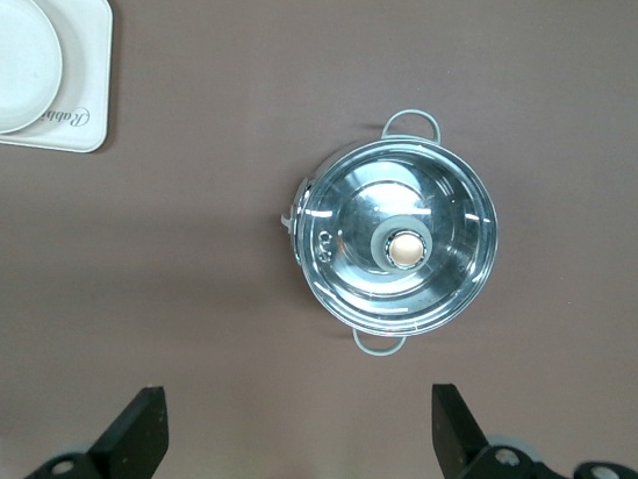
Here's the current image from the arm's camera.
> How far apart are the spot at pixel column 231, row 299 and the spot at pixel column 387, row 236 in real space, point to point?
Approx. 29.5 cm
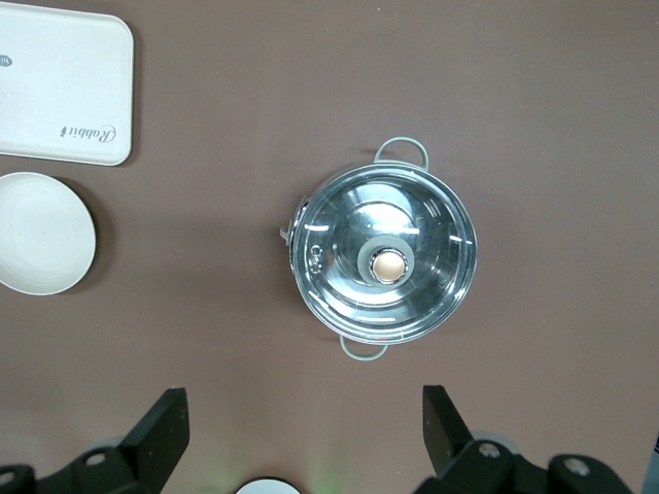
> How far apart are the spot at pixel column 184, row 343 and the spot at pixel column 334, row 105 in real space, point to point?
Approx. 46.6 cm
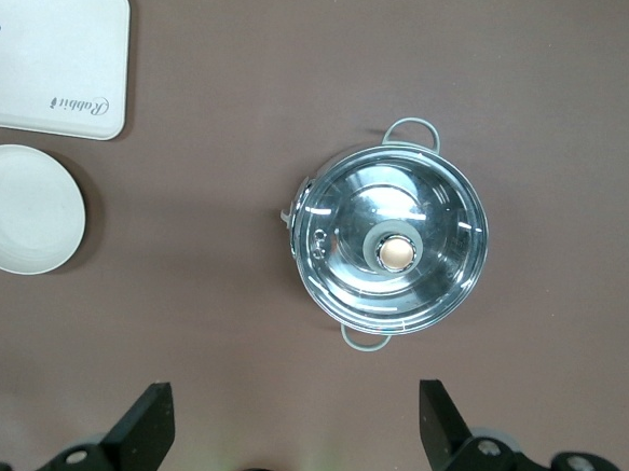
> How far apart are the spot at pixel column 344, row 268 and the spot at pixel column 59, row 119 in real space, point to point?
Approx. 48.3 cm
